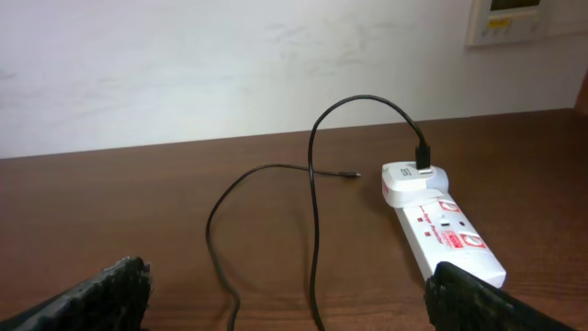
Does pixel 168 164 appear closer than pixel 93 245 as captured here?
No

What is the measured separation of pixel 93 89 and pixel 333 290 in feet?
1.934

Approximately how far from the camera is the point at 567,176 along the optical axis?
411mm

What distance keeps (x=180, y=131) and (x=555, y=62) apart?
753mm

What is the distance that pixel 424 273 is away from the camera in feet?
0.927

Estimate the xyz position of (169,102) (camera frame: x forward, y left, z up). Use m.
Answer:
(0.596, 0.244, 0.124)

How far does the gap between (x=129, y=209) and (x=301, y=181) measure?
259 millimetres

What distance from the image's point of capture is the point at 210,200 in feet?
1.429

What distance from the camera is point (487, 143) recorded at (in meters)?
0.510

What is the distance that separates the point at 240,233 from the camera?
14.54 inches

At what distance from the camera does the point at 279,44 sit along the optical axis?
547 mm

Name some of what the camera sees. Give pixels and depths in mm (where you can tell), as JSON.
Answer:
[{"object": "white socket strip", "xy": [451, 241], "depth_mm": 292}, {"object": "black charger cable", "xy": [316, 226]}, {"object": "pale wall", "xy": [230, 63], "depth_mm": 562}]

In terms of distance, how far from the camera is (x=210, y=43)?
1.790ft

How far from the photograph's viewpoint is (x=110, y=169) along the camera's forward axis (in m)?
0.559

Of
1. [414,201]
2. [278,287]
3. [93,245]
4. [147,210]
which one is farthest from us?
[147,210]

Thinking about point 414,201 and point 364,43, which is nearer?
point 414,201

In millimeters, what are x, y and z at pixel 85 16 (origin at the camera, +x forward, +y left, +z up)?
(523, 364, 263)

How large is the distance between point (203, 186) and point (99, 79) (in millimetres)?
322
